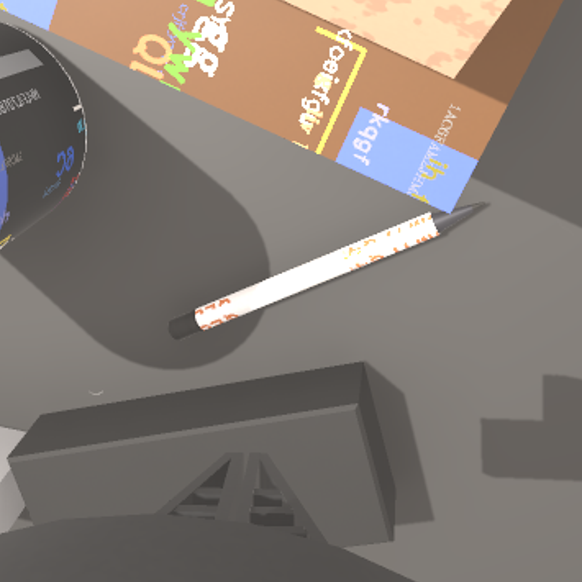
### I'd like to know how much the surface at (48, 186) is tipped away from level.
roughly 90°

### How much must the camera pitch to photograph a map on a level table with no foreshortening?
roughly 25°

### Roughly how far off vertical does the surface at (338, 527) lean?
roughly 90°

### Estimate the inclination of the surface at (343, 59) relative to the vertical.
roughly 90°

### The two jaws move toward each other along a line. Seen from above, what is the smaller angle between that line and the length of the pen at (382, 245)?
roughly 27°

